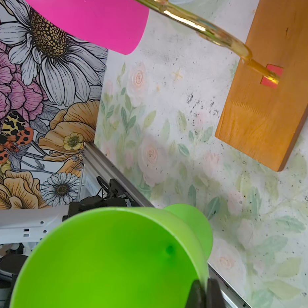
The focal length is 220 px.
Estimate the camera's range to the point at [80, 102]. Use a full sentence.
From where the picture was taken, the point at [80, 102] is about 772 mm away.

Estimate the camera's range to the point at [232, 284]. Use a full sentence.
From where the picture was taken, the point at [232, 284] is about 350 mm away.

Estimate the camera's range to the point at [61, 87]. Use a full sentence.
From where the picture was taken, the point at [61, 87] is about 729 mm away.

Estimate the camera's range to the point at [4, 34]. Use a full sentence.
From where the picture was taken, the point at [4, 34] is about 625 mm away.

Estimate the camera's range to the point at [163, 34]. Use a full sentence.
From where the picture was taken, the point at [163, 34] is about 492 mm away.

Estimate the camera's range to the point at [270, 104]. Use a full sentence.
From where the picture was taken, the point at [270, 104] is about 277 mm away.

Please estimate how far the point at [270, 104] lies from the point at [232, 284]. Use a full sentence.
The distance separating the point at [270, 104] and the point at [232, 284] is roughly 281 mm.

